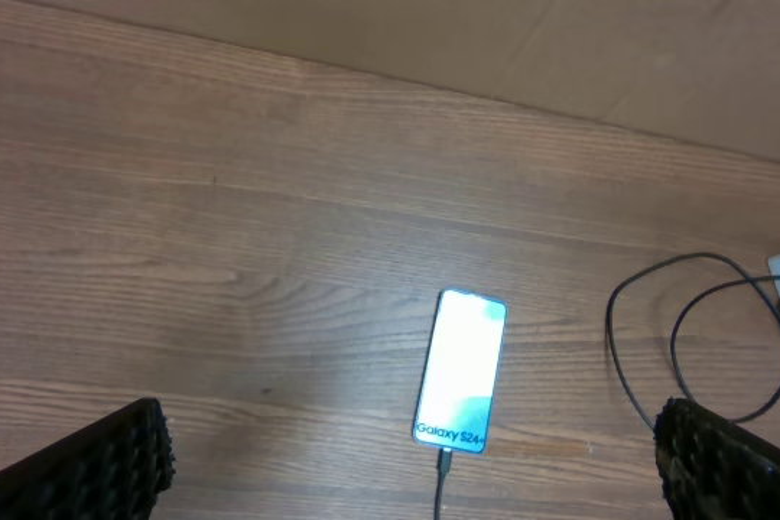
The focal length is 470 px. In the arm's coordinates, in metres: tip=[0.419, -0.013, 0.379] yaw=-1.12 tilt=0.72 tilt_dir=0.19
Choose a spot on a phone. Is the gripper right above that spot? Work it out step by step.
Phone: at (464, 353)
Where the gripper would land: (310, 385)
Gap right in the picture ≈ 0.155 m
Gap up in the picture ≈ 0.033 m
Picture right, in the arm's axes = (cos(yaw), sin(yaw)) = (cos(-1.12), sin(-1.12)) = (0.436, -0.900)
Picture up, in the arm's axes = (-sin(yaw), cos(yaw)) = (0.900, 0.436)
Move = gap right × picture right + gap up × picture up = 0.155 × (0.436, -0.900) + 0.033 × (0.900, 0.436) = (0.097, -0.125) m
New position = tip + move = (0.419, -0.013) + (0.097, -0.125) = (0.516, -0.138) m
Length of the move = √(0.097² + (-0.125)²) = 0.158 m
Lined up (within 0.02 m)? 0.158 ≥ 0.02, so no
